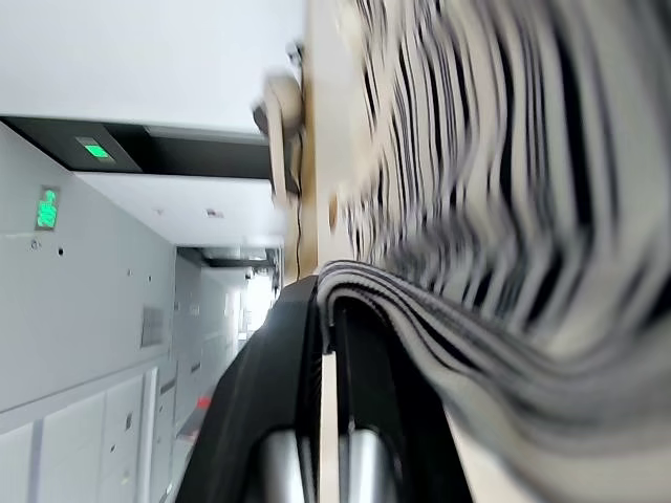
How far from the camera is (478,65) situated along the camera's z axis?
0.09 m

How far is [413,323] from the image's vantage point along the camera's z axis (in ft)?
0.24

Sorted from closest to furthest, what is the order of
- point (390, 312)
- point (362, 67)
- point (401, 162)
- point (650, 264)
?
point (650, 264)
point (390, 312)
point (401, 162)
point (362, 67)

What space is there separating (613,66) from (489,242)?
39 mm

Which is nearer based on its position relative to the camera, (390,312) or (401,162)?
(390,312)

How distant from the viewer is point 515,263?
73 mm

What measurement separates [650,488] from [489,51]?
0.10m

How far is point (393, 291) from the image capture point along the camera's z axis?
76 mm

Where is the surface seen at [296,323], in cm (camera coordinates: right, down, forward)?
(-0.8, 1.1, 6.5)

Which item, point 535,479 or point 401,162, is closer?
point 535,479

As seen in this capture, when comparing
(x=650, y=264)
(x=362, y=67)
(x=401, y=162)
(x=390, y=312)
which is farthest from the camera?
(x=362, y=67)

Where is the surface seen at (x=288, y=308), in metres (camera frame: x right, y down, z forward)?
(-0.010, 0.009, 0.068)

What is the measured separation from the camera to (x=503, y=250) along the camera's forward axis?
7.6 cm

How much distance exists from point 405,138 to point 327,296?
86mm

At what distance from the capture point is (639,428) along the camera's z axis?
0.177 feet

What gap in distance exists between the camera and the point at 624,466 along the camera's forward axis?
55mm

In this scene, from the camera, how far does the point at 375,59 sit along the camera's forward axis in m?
0.17

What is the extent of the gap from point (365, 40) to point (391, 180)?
4.26 inches

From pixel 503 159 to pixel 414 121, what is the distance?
0.06 meters

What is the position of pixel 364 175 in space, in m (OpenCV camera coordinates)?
(0.015, -0.052, 0.175)

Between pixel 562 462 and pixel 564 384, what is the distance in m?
0.02

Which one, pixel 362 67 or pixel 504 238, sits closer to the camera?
pixel 504 238

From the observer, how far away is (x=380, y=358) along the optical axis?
0.205 feet
